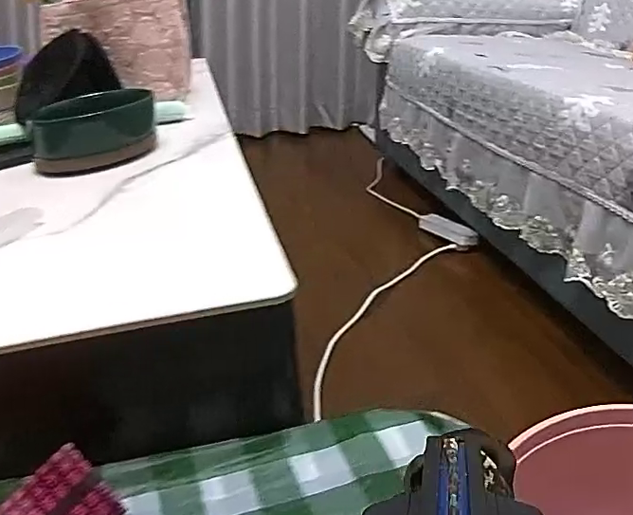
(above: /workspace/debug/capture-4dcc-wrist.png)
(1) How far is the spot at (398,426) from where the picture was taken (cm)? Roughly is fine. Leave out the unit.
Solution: 36
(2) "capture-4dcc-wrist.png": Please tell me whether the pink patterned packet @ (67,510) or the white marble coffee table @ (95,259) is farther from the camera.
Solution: white marble coffee table
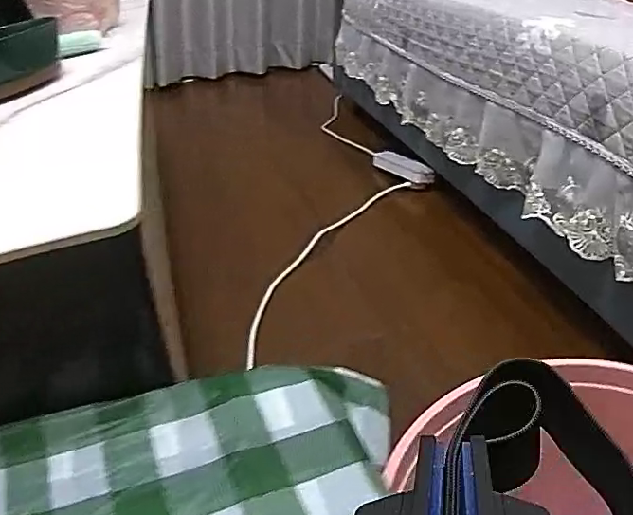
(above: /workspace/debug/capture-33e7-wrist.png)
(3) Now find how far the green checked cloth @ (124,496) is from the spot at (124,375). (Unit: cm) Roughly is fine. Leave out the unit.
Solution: 6
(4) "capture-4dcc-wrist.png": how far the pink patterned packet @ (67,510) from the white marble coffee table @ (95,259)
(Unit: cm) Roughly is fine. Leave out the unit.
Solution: 16
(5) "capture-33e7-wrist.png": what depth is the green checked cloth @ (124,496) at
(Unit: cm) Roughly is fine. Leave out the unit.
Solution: 24
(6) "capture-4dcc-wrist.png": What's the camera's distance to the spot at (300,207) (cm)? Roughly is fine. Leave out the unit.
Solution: 155
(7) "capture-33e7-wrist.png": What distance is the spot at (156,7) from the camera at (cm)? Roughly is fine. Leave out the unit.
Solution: 187
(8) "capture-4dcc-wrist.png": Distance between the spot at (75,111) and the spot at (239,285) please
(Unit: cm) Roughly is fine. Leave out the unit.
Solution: 40
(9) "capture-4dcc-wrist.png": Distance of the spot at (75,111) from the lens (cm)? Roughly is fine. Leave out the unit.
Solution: 60
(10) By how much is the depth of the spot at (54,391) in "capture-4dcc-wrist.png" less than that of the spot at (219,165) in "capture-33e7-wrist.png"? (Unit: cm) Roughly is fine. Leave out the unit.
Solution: 106
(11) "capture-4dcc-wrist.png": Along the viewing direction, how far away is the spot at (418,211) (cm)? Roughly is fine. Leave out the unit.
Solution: 148
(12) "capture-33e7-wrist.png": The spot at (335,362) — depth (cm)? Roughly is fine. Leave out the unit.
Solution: 77
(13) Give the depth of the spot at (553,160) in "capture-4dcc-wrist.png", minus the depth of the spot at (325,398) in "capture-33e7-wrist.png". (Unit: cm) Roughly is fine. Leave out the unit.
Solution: 60
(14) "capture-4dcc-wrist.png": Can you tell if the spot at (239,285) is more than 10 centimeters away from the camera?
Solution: yes
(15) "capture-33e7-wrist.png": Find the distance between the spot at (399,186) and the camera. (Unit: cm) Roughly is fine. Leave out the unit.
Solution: 121
